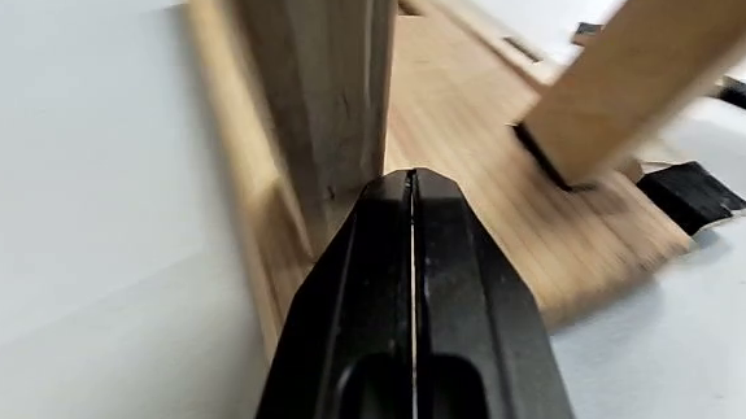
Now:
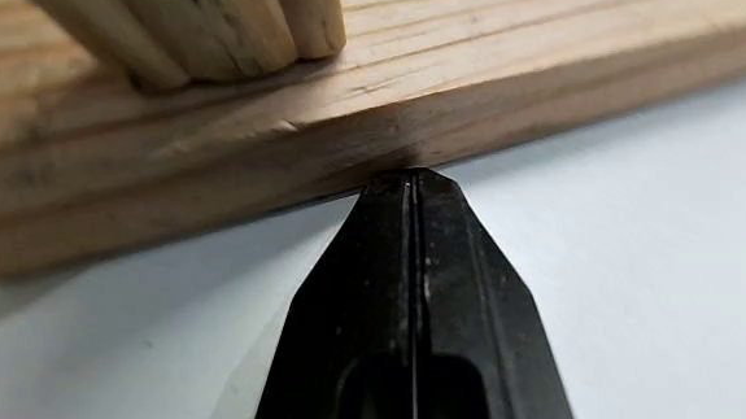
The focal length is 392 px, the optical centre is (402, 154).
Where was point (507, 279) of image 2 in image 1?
on the gripper
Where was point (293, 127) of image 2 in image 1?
moved
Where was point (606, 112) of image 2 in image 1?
hidden
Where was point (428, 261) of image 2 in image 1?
on the gripper
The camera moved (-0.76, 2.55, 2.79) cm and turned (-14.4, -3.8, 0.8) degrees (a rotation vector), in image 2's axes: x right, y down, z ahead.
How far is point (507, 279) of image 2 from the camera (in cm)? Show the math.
Match in image 1: it moves with the camera, so can't triangulate
Depth by eye ≈ 6.1 cm
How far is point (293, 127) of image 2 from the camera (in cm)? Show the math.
Match in image 1: it moved, so can't triangulate
Depth by eye ≈ 7.2 cm
